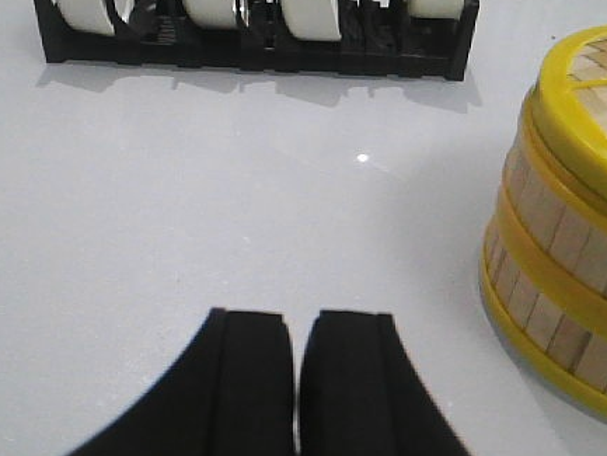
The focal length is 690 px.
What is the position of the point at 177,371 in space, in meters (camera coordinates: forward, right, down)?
(0.095, -0.017, 0.020)

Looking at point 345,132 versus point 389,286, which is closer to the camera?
point 389,286

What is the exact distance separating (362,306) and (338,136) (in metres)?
0.192

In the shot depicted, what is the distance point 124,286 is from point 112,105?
222mm

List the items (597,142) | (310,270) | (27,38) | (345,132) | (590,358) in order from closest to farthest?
(597,142) → (590,358) → (310,270) → (345,132) → (27,38)

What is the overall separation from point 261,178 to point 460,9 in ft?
0.847

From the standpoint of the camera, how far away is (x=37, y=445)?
14.34 inches

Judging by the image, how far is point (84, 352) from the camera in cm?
40.8

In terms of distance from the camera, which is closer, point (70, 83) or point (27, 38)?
point (70, 83)

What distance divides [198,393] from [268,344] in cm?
1.7

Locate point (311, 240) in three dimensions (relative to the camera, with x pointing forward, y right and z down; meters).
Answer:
(0.491, 0.006, 0.009)

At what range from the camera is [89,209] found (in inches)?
19.66

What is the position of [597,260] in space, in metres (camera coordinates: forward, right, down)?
(0.347, 0.147, 0.016)

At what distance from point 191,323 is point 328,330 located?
332mm

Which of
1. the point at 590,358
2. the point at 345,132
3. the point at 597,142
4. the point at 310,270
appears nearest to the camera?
the point at 597,142

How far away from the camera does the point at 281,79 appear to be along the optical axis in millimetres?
654

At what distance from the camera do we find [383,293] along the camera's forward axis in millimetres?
456

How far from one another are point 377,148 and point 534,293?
0.224m

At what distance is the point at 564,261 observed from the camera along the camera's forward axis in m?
0.366

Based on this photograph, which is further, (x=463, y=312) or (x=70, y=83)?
(x=70, y=83)

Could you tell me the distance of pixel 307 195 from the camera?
1.733ft

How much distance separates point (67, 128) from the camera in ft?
1.889

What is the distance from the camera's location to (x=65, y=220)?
0.489m
